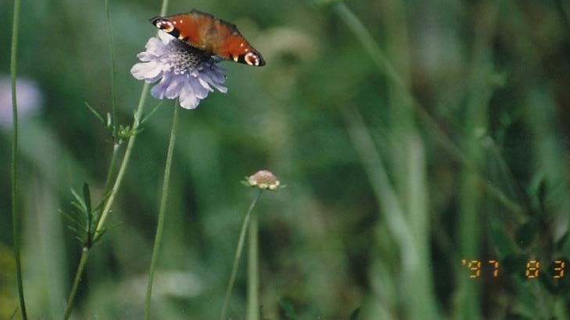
What depth does the camera see the slender stem near <110, 40> at, in millimeters?
=> 360 mm
What depth does the camera see the green flower stem near <417, 105> at, in millimeters?
=> 504 mm
